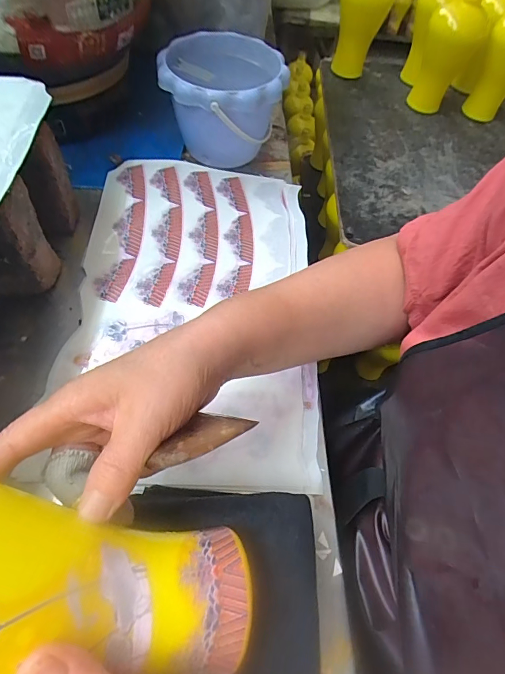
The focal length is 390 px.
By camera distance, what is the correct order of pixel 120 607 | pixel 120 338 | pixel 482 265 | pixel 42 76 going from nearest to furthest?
pixel 120 607, pixel 482 265, pixel 120 338, pixel 42 76

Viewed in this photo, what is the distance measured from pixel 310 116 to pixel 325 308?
1426mm

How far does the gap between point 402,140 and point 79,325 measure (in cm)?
74.7

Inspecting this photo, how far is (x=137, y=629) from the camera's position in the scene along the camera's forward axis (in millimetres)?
174

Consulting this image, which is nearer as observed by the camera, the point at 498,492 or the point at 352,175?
the point at 498,492

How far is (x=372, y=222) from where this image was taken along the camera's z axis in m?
0.636

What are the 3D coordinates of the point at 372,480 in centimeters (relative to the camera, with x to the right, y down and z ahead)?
(10.0, 11.9, 32.7)

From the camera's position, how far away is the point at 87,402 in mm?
215

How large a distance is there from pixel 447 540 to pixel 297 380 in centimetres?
20.2

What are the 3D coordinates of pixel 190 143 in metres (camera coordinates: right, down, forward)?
(-0.085, -0.264, 0.535)

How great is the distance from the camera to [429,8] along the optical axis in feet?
2.857

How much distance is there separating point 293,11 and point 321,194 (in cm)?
169.1

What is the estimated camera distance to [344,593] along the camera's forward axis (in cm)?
29.5

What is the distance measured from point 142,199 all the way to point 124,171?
54mm

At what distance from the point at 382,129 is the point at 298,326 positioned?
709 millimetres

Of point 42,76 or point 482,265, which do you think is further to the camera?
point 42,76

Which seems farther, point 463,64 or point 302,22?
point 302,22

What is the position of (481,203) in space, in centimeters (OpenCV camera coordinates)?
(14.8, -8.6, 25.4)

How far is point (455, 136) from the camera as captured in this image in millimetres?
815

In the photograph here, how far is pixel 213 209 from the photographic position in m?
0.500

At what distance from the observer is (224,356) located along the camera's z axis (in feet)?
0.797

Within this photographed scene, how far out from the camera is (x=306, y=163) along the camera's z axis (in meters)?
1.139

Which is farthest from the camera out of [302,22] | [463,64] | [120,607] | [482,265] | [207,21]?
[302,22]
